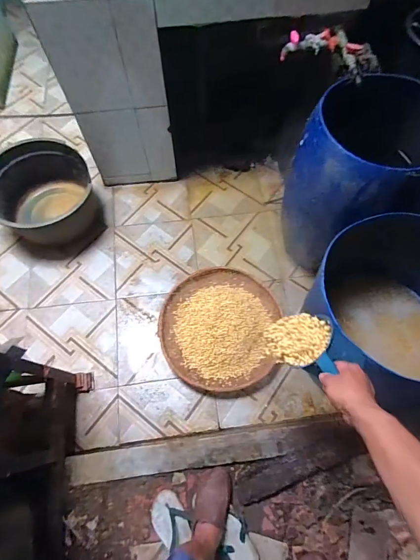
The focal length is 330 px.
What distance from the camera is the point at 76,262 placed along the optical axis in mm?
1628

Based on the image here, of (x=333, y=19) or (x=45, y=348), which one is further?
(x=45, y=348)

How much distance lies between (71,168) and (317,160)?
1.170 meters

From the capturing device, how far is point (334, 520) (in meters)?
1.086

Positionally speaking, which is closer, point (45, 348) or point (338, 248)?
point (45, 348)

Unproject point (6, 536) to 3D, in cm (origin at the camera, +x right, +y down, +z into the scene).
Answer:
(-46.5, 58.7, 75.4)

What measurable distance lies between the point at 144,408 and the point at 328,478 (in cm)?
73.4

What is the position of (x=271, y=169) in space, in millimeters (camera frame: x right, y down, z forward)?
(335, -606, 1809)

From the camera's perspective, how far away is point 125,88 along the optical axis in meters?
1.284

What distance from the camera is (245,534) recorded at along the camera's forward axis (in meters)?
1.097

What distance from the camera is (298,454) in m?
1.158

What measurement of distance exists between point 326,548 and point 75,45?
6.160 ft

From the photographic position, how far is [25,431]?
1.068 metres

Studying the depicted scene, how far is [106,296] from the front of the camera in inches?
61.43

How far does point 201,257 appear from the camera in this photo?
1667 mm

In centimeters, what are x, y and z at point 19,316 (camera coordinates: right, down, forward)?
(-86.8, 16.5, 149.6)

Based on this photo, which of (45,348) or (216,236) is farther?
(216,236)

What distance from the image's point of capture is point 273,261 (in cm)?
165.1

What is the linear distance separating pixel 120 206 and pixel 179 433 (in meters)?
1.160

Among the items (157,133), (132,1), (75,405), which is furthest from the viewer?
(157,133)

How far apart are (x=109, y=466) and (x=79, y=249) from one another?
3.231 feet

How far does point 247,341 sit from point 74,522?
875 millimetres

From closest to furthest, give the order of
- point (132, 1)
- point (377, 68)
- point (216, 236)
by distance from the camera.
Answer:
point (132, 1) < point (377, 68) < point (216, 236)
